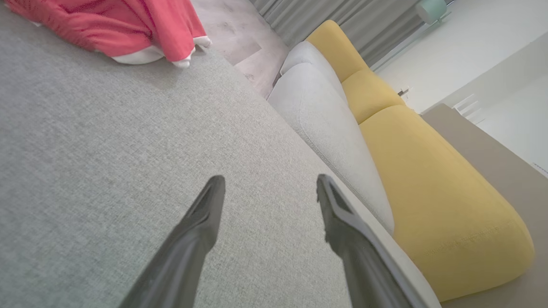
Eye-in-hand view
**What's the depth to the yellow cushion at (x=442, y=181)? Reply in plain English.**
Roughly 0.878 meters from the viewpoint.

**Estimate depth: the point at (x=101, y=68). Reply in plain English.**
Somewhere near 0.181 meters.

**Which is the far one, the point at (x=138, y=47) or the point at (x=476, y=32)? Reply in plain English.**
It would be the point at (x=476, y=32).

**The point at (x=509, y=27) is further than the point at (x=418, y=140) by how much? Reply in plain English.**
The point at (x=509, y=27) sits 0.637 meters further back.

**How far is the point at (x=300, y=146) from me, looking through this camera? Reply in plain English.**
Roughly 0.413 meters.

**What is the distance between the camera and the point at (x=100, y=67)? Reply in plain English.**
0.181 meters from the camera.

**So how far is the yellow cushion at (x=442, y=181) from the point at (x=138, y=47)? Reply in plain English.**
Around 1.034 meters.

